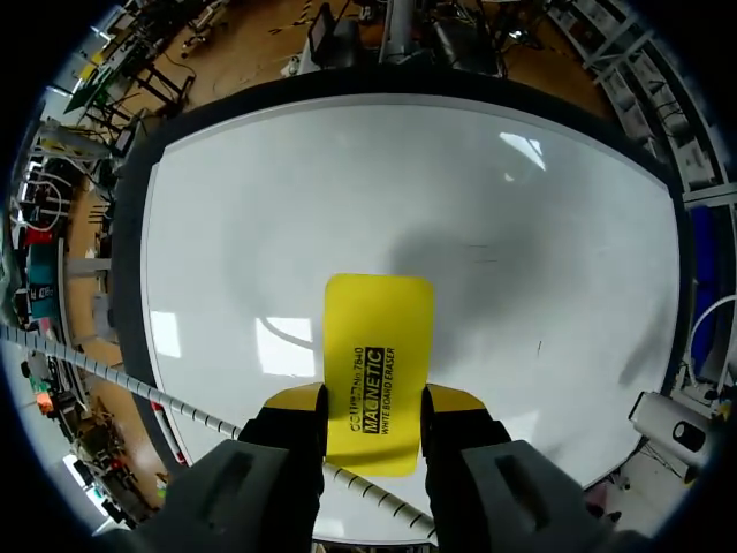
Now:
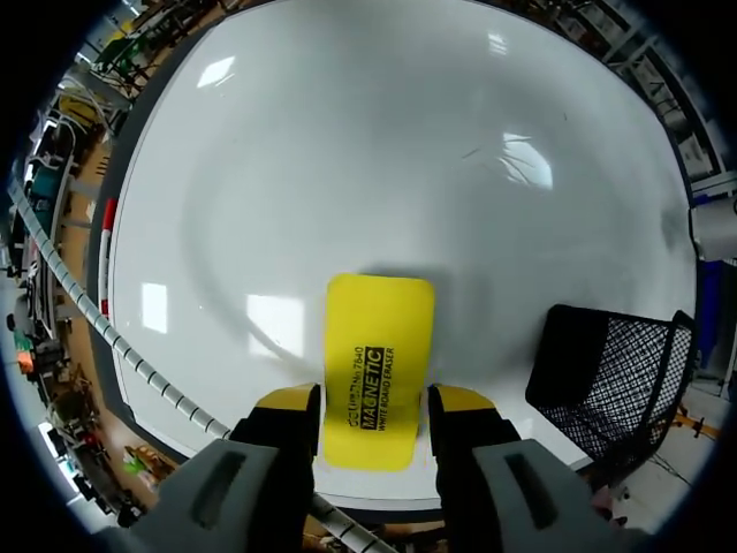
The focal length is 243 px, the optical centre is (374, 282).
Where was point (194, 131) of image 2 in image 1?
[210, 380]
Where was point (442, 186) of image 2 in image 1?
hidden
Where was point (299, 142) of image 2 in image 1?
hidden
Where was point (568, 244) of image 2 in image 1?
hidden
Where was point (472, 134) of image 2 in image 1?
hidden
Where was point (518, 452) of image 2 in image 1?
on the gripper
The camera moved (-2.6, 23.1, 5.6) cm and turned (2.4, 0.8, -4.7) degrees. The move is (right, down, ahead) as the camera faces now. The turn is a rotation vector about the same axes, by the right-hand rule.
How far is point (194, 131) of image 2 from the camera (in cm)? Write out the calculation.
Match in image 1: (210, 380)
Lens distortion: too large to triangulate
Depth ≈ 13.8 cm
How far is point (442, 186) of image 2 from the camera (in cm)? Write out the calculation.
Match in image 1: hidden, so can't triangulate
Depth ≈ 13.3 cm
